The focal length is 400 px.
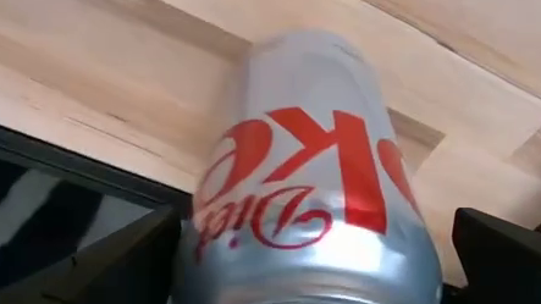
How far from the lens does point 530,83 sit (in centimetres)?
17.3

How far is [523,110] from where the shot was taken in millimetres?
181

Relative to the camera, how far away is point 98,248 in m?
0.08

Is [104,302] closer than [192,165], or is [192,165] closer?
[104,302]

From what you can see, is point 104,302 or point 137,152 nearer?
point 104,302

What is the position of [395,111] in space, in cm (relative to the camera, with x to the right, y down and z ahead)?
(5.9, -1.9, 18.5)

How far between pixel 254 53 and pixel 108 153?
0.330 ft

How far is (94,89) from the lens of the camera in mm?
187

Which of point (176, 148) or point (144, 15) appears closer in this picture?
point (144, 15)

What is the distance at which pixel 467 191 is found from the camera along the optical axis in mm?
213

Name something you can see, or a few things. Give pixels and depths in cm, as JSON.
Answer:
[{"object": "silver can", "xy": [307, 238], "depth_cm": 7.7}]

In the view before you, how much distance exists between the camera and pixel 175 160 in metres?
0.21

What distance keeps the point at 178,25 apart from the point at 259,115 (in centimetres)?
7.9

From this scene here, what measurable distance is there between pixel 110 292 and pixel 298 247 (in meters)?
0.04

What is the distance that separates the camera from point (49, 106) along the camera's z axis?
0.19 m

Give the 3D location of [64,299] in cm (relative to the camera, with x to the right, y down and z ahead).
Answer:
(-3.1, 2.2, 6.0)

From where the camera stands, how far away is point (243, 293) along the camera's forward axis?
7.6cm

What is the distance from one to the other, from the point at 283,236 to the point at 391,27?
118mm
